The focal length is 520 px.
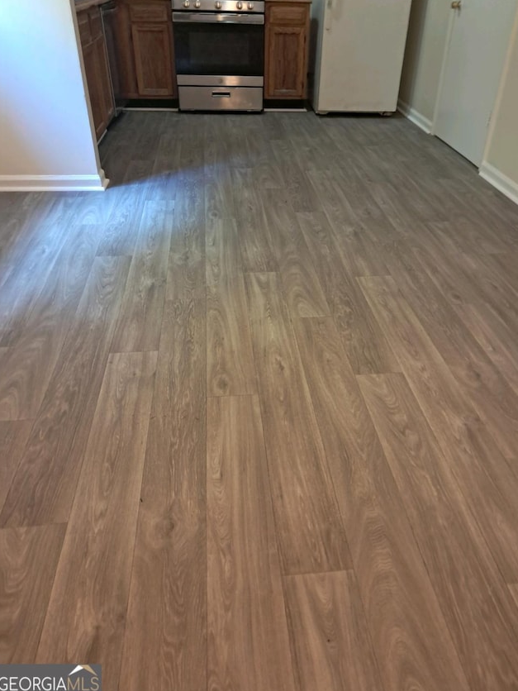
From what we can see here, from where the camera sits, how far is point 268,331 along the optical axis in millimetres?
1930

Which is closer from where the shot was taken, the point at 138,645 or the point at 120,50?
the point at 138,645

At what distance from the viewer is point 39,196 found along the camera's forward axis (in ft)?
9.90

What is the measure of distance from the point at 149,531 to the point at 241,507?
0.23m

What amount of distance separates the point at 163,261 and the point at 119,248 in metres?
0.27

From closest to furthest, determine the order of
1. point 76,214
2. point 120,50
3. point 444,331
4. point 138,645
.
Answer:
point 138,645, point 444,331, point 76,214, point 120,50

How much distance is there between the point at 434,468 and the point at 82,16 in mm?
3418

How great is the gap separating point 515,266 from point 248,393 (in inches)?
59.0

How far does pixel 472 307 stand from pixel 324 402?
2.86ft

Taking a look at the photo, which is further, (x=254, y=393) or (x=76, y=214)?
(x=76, y=214)

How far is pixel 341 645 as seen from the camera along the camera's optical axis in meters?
1.05

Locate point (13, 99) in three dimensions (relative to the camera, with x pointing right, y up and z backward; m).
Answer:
(-1.32, 1.33, -2.81)

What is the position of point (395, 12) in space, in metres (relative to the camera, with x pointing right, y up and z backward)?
(1.11, 2.71, -4.24)

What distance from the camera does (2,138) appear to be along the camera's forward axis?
2.92 metres

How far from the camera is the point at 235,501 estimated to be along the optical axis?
132 centimetres

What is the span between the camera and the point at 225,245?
2519 mm

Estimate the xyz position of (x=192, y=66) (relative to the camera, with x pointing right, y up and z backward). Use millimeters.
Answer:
(-584, 2433, -4539)

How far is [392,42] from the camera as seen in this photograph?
4359 millimetres

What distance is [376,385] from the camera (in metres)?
1.69

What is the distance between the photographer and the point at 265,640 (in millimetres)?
1052

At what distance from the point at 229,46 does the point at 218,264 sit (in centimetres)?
303

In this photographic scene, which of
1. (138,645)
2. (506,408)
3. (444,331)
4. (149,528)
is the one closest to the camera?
(138,645)

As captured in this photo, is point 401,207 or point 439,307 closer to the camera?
point 439,307
